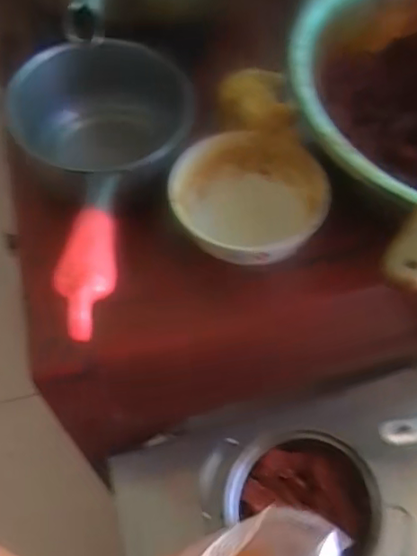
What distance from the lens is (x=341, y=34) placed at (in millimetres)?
610

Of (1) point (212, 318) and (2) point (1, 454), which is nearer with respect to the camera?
(1) point (212, 318)

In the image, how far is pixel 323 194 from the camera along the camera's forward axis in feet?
1.689

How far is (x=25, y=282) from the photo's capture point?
0.560m

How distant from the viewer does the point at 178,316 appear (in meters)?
0.542

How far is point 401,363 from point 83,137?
1.539 ft

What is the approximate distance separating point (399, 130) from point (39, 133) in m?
0.357

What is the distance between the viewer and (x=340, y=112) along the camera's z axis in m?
0.581

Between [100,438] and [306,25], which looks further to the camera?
[100,438]

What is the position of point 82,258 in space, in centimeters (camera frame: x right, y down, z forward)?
(-7.7, -1.2, 37.0)

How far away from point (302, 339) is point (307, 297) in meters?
0.074

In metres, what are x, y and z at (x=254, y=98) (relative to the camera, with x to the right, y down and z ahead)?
(0.048, -0.186, 0.615)

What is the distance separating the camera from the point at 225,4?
65.3cm

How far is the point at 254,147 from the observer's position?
55.0 centimetres

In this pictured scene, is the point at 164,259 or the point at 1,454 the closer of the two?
the point at 164,259

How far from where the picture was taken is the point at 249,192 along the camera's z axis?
0.557 metres

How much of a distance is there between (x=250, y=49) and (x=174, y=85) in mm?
212

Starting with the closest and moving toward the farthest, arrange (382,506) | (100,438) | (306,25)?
(306,25) → (382,506) → (100,438)

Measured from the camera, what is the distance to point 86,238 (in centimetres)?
38.9

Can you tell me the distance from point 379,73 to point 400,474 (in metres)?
0.457

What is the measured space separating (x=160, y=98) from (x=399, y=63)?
26.0 cm

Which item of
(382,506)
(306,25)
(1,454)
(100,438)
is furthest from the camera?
(1,454)

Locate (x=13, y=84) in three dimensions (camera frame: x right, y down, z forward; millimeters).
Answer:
(-163, -162, 504)
